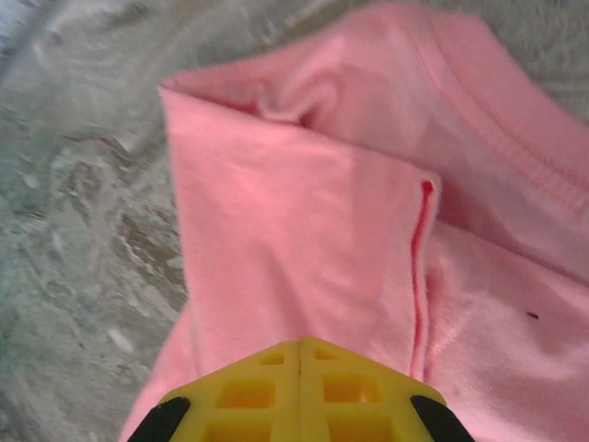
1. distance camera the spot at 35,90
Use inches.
The camera is 12.0 in from the spot at 35,90.
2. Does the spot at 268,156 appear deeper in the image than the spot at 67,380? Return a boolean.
false
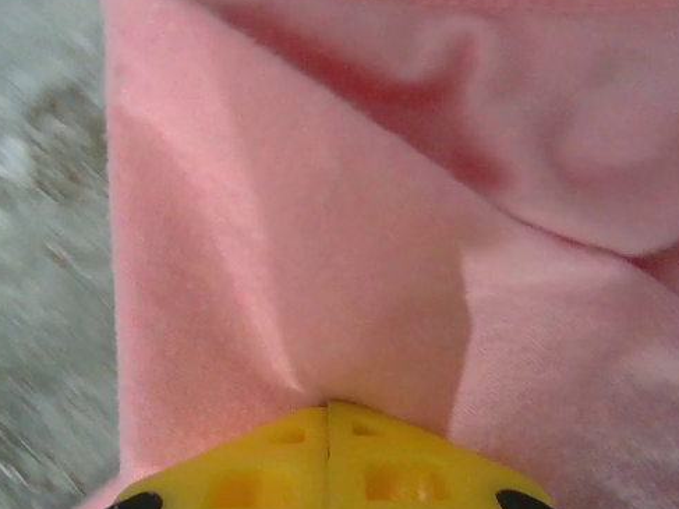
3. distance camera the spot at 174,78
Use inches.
The camera is 3.7 in from the spot at 174,78.
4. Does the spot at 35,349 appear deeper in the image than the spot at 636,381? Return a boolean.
true
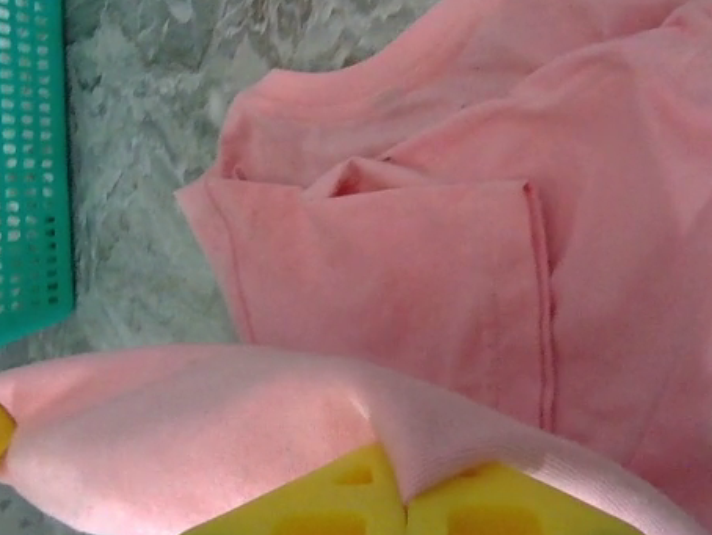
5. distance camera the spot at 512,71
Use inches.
The camera is 7.9 in from the spot at 512,71.
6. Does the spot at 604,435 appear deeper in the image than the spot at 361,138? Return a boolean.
false
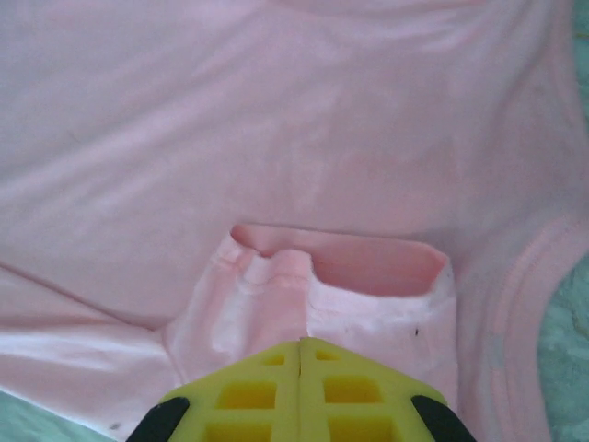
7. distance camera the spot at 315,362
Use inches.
The camera is 3.1 in from the spot at 315,362.
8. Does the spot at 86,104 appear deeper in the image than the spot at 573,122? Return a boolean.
true
